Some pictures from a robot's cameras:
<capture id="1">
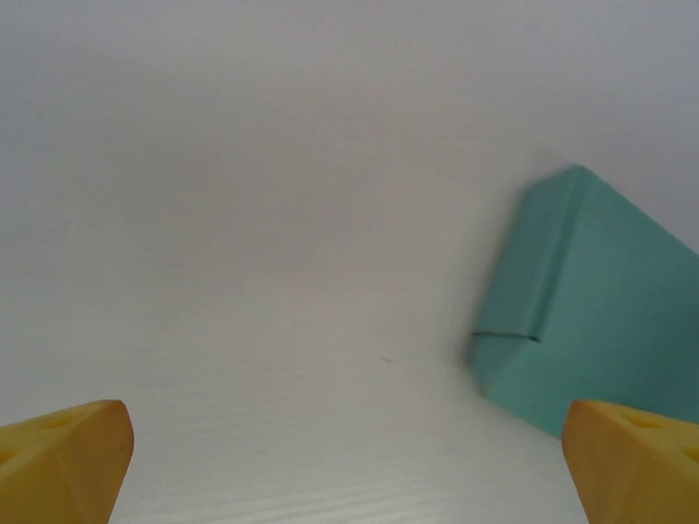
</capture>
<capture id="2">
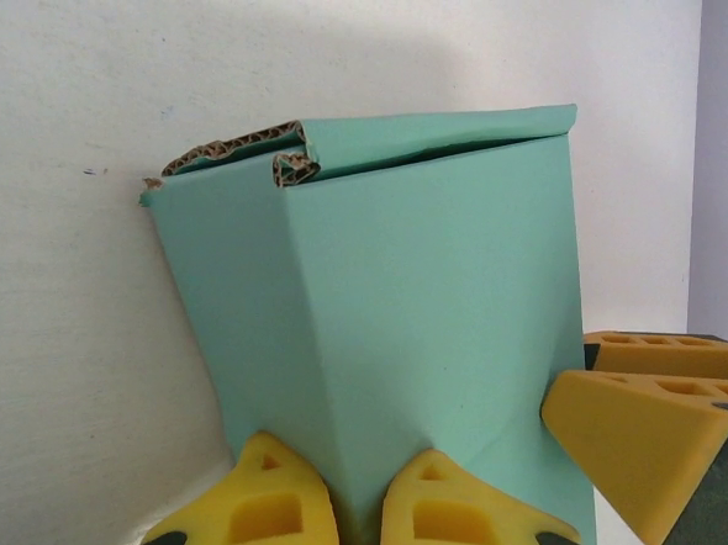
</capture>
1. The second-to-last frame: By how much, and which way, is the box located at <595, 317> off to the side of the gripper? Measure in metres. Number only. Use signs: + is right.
0.121
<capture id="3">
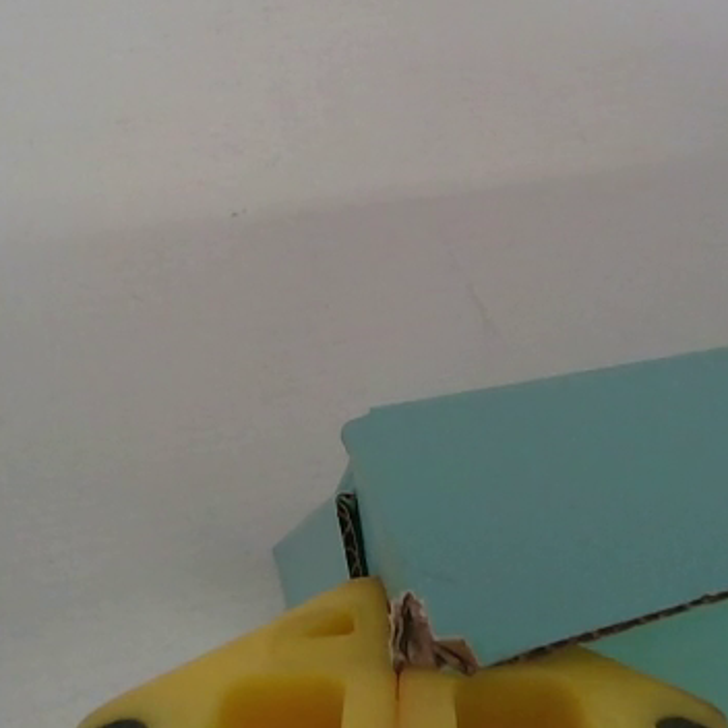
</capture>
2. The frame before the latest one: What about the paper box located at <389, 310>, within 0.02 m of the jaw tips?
No.
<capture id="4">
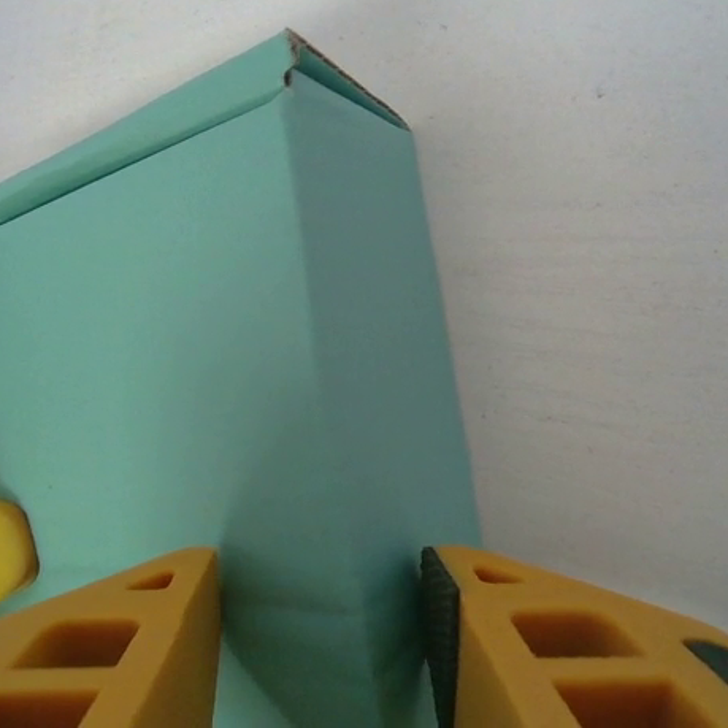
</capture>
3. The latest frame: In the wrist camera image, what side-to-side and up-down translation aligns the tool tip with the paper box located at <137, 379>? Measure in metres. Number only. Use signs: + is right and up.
-0.030, 0.028
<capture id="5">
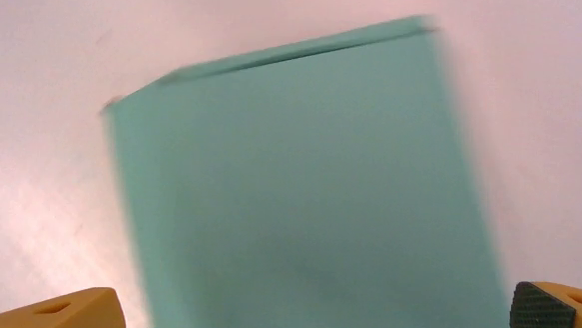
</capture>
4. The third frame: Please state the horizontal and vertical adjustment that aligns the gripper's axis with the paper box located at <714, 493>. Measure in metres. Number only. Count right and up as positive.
0.033, 0.017
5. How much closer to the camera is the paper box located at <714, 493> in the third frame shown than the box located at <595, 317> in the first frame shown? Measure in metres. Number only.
0.123
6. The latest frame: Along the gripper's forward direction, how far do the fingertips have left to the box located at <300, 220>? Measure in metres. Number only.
0.076
